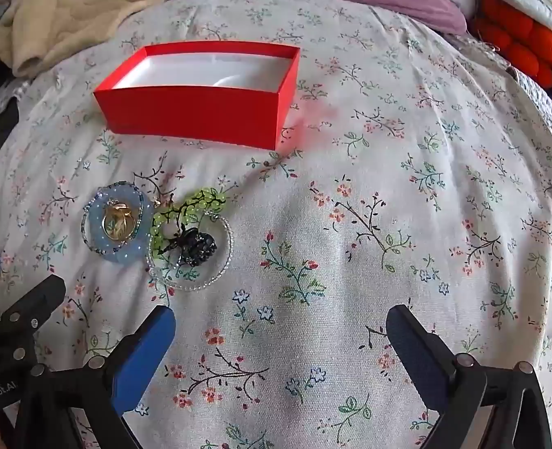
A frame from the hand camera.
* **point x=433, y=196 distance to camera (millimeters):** 182
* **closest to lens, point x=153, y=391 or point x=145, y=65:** point x=153, y=391
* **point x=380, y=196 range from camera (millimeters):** 179
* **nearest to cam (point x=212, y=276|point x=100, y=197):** point x=212, y=276
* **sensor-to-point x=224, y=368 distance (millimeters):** 126
